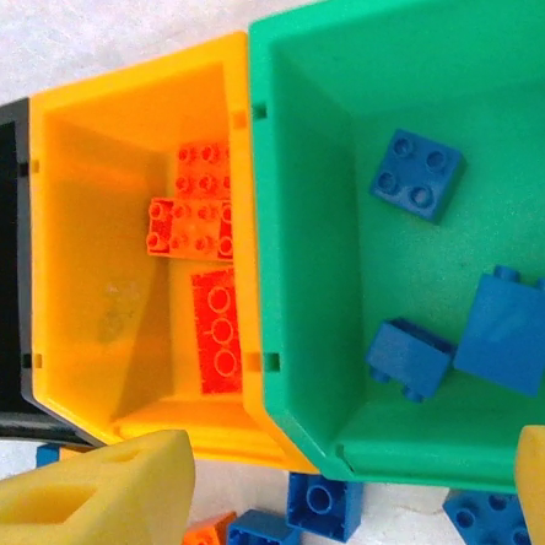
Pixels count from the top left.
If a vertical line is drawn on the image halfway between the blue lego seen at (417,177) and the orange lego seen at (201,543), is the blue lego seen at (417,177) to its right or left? right
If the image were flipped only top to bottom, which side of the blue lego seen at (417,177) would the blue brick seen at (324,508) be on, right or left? left
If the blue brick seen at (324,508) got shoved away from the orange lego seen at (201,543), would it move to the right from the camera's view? yes
